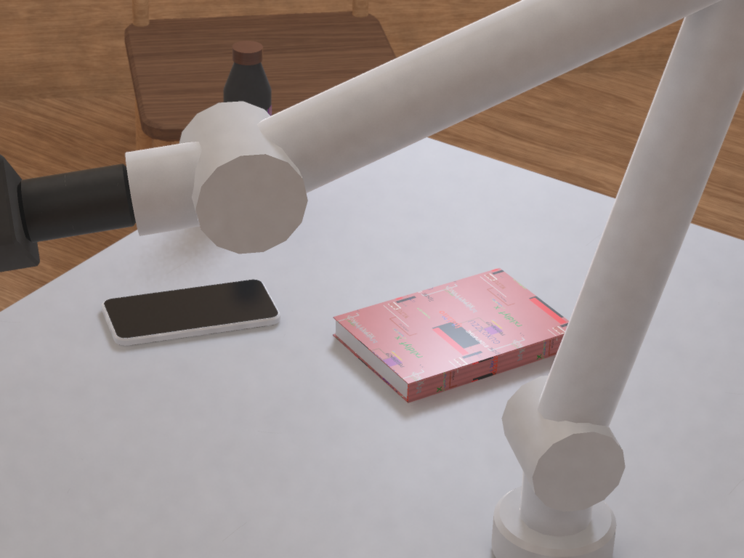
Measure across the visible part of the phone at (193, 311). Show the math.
True span ≈ 15.2 cm
Edges: (107, 324), (272, 300)
Span in the image = √((272 − 107)² + (324 − 300)²) = 167 px
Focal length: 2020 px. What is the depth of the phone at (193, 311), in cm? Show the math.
Depth = focal length × true span / span in the image = 2020 × 15.2 / 167 = 183.9 cm
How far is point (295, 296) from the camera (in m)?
1.862
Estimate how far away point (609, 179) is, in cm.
400.0
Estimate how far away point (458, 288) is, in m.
1.847
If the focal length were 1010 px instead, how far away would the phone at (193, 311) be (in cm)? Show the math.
Depth = focal length × true span / span in the image = 1010 × 15.2 / 167 = 91.9 cm
